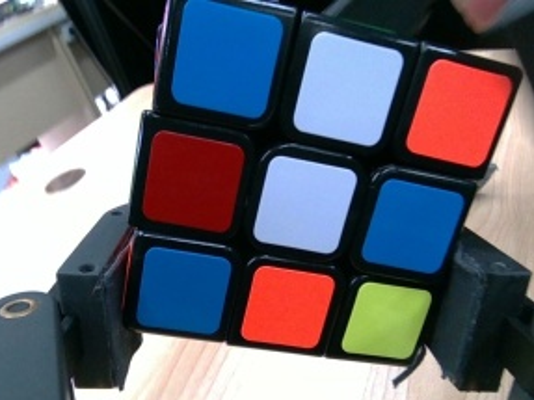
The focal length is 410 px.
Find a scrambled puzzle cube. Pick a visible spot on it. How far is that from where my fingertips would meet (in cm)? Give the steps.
Where the fingertips would meet: pixel (264, 230), depth ≈ 11.2 cm
Scrambled puzzle cube: pixel (322, 123), depth ≈ 7.0 cm
Ahead = object depth − fingertip depth = 7.0 − 11.2 = -4.2 cm
Right of the fingertips ≈ 0.7 cm
Down from the fingertips ≈ -1.9 cm
Straight-line distance = √(ahead² + right² + down²) = √((-4.2)² + 0.7² + (-1.9)²) = 4.7 cm
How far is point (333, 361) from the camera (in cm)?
19.1
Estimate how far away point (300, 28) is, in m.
0.066
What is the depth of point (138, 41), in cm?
138.8
